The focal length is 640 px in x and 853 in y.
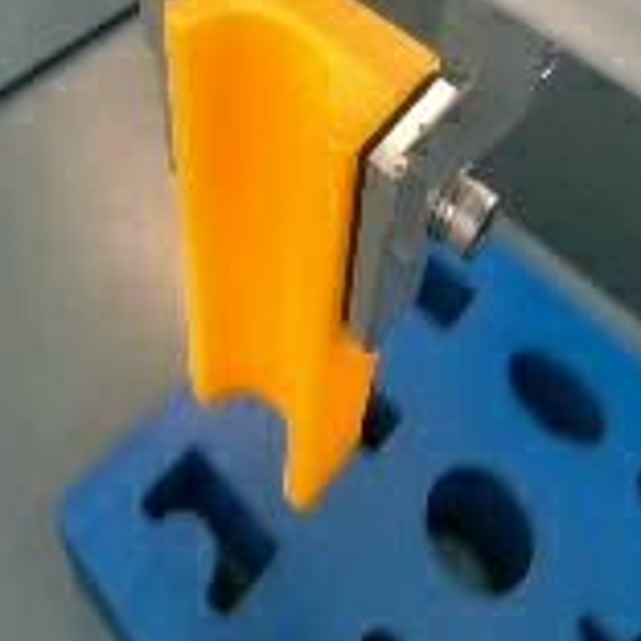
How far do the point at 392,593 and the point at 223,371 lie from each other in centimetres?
10.8

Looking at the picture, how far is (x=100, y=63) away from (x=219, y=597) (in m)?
0.321

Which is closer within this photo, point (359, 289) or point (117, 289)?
point (359, 289)

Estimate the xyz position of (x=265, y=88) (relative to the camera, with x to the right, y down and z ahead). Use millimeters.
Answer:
(-11, -35, 131)

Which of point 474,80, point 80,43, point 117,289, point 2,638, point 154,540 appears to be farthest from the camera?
point 80,43

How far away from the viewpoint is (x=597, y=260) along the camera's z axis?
39.5 centimetres

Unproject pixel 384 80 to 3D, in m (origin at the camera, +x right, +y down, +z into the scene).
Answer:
(0.011, -0.032, 0.117)

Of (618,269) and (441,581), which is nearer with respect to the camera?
(441,581)

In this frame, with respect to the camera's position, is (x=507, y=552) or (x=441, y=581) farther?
(x=507, y=552)

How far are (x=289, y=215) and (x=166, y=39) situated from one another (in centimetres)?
3.8

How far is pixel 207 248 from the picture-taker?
5.96 inches

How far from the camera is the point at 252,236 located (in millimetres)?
151

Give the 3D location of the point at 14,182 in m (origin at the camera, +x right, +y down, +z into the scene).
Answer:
(-0.195, -0.066, 0.393)

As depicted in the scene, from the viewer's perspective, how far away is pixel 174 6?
0.123m

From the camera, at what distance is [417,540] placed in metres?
0.254

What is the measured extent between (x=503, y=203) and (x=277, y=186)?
12.08 inches

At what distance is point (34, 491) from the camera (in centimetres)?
29.5

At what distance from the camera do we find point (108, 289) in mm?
360

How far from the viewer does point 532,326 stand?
315 millimetres

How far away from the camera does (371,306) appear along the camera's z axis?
0.123m

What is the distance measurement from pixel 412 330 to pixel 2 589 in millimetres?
207

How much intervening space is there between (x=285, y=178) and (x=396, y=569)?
0.147m

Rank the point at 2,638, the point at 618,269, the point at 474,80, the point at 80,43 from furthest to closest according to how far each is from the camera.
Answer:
the point at 80,43 → the point at 618,269 → the point at 2,638 → the point at 474,80
